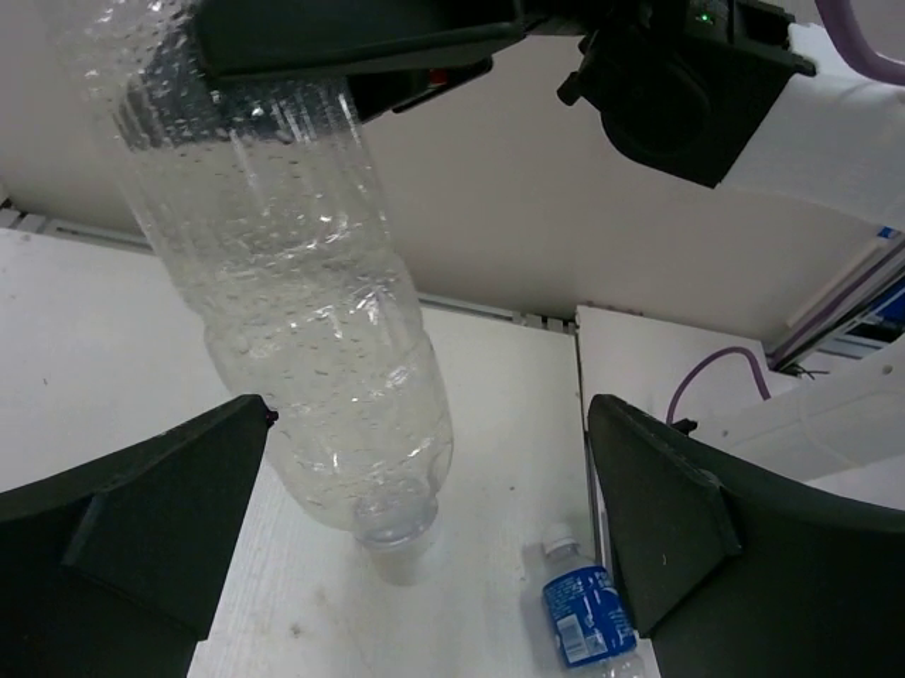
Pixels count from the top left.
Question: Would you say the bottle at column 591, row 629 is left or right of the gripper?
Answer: Right.

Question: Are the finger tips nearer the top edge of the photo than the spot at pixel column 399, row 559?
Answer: Yes.

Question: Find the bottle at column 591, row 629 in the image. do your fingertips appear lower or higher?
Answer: Higher.

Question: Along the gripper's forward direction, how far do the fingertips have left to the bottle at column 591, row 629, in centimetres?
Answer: ~2.2 centimetres.

